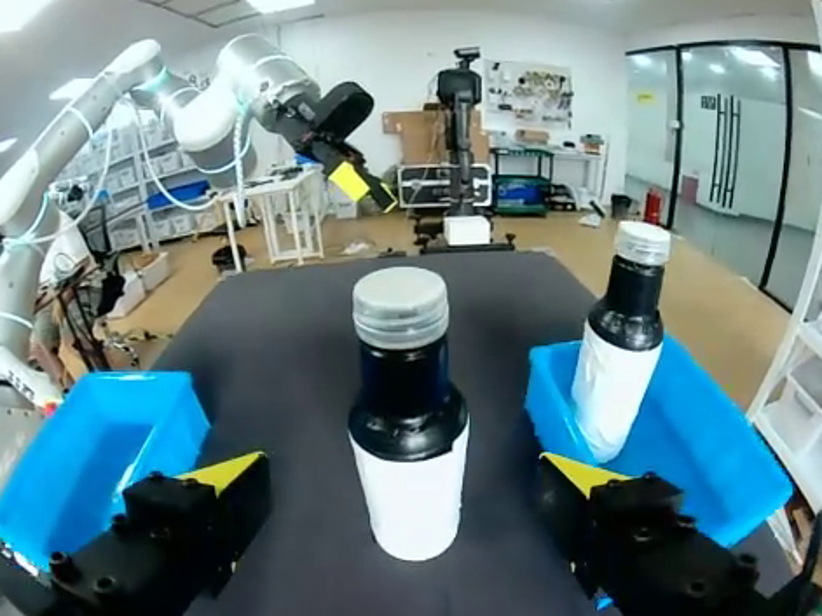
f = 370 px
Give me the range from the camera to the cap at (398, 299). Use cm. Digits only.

14.3

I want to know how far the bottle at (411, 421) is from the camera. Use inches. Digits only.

6.5

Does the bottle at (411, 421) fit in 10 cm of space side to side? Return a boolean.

True

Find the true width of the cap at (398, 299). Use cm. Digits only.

3.8

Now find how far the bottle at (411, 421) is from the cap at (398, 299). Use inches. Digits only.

2.3

